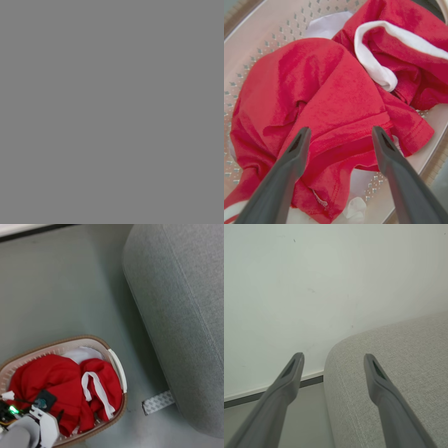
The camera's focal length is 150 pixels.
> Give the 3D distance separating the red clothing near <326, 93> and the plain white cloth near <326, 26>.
My estimate is 13.7 cm.
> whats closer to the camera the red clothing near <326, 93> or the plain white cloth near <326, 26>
That's the red clothing.
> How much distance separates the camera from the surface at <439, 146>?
Maybe 13.6 cm.
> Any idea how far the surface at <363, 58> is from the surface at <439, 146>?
About 11.2 cm, straight-line.
